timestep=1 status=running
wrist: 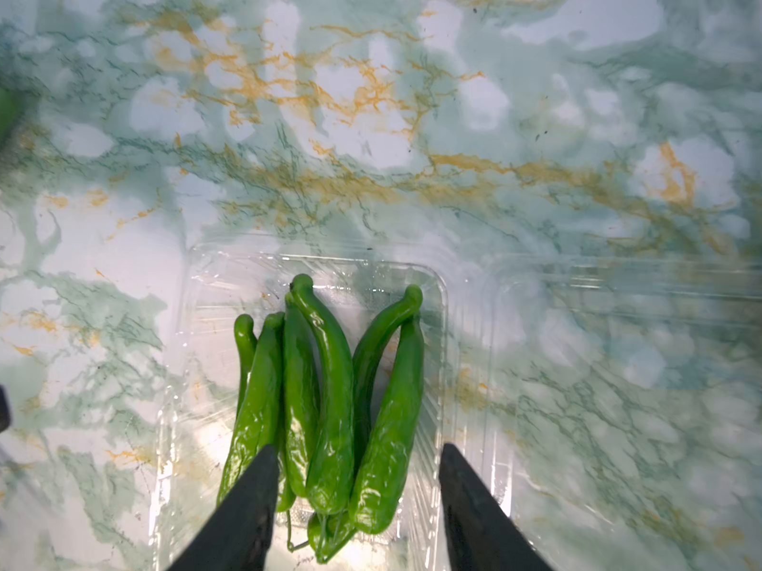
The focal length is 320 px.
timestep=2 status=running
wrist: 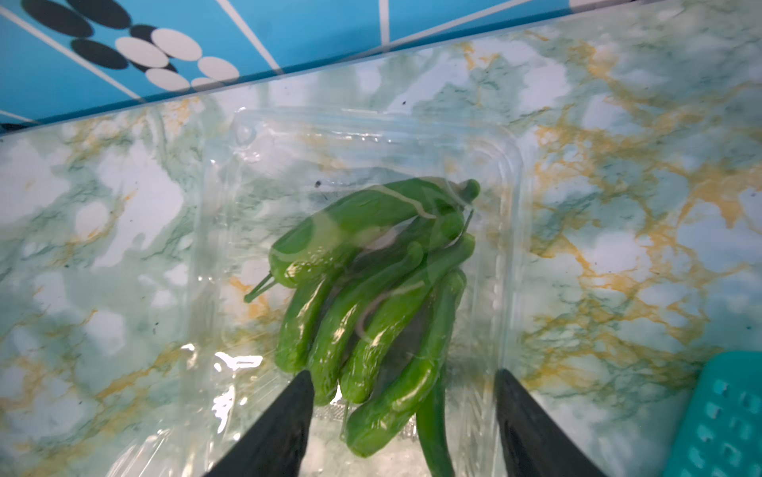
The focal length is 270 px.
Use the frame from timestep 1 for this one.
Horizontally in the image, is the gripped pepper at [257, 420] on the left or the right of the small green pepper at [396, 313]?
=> left
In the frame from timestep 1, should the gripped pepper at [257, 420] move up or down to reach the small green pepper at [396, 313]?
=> up
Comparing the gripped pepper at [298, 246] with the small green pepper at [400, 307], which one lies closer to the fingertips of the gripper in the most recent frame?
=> small green pepper
